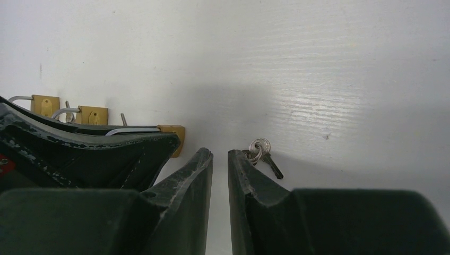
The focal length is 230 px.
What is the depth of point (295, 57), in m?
0.161
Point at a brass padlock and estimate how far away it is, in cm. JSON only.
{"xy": [44, 106], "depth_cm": 32.0}
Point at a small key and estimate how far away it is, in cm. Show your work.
Location: (266, 159)
Endpoints: (263, 154), (283, 177)
Size in the image = sqrt((283 - 263)**2 + (177 - 154)**2) = 30 px
Physical size ~ 2.1 cm
Depth = focal length * physical size / size in the image = 230 * 2.1 / 30 = 16.1 cm
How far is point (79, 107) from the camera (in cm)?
24.9
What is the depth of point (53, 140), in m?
0.113
